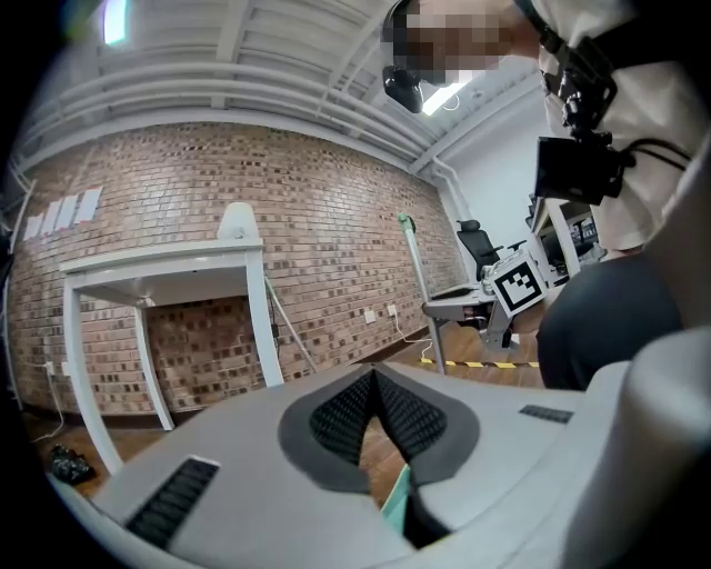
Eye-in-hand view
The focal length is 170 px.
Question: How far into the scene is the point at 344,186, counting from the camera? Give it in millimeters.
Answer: Approximately 1527mm.

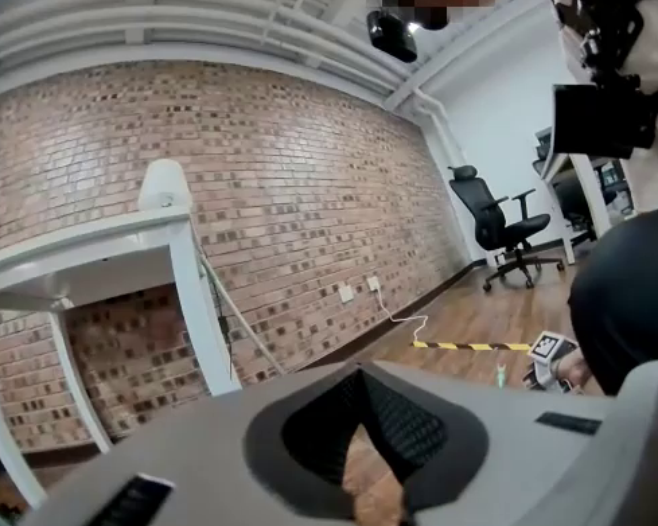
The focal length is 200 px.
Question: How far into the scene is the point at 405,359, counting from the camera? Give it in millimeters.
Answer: Approximately 924mm.

